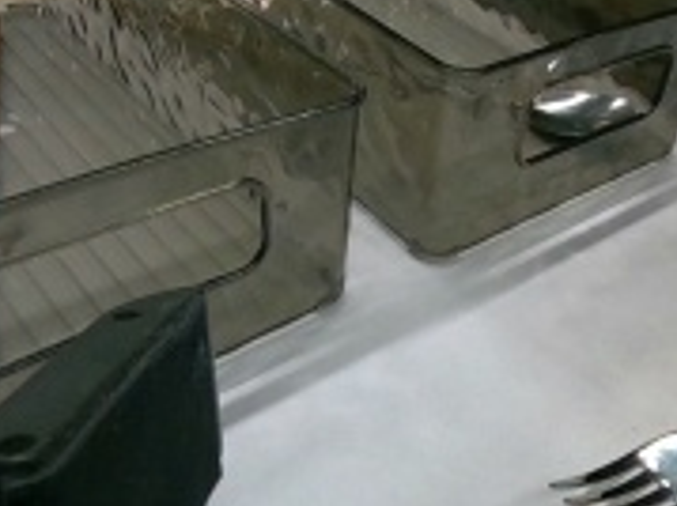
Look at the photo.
Estimate, in the real 3D scene, the distance from the spot at <425, 58> to the fork near <667, 473>. Use mm. Number only.

141

how far is the spot at <251, 300> from the spot at <247, 171> in real life
Use mm. Number only.

45

Next: the spot at <523, 47> or the spot at <251, 300>, which is closer to the camera?

spot at <251, 300>

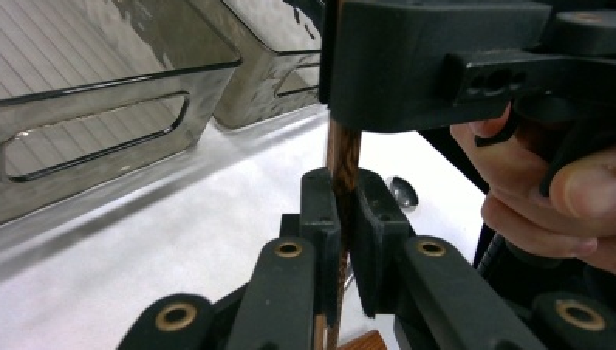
Estimate, in the real 3D scene, the distance from the spot at <290, 226> to the spot at <421, 321>. Use mm. Number only.

45

how far is the spot at <59, 17> from the spot at <99, 214> in real life
Use mm. Number only.

162

